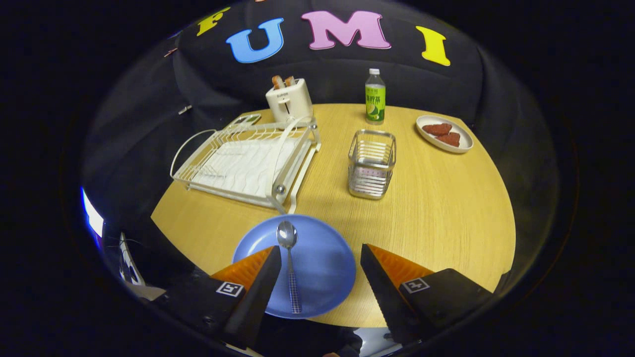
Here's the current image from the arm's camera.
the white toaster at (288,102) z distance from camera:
41 cm
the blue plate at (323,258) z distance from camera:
21 cm
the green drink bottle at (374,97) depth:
38 cm
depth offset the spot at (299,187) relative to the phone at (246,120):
-30 cm
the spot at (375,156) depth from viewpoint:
31 cm
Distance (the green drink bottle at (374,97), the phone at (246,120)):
56 cm
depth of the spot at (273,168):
21 cm
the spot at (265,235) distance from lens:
24 cm
